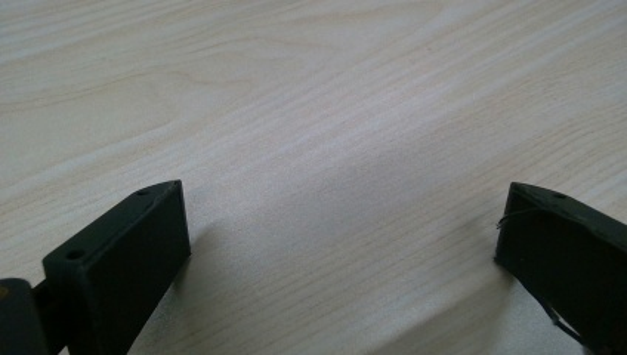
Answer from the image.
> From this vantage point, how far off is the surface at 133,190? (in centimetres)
11.0
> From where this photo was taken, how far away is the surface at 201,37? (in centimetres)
14.0
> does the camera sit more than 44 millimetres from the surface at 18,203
yes
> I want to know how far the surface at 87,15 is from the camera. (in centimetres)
14.6
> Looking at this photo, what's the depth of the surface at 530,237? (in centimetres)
7.5
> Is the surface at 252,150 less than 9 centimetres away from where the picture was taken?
no
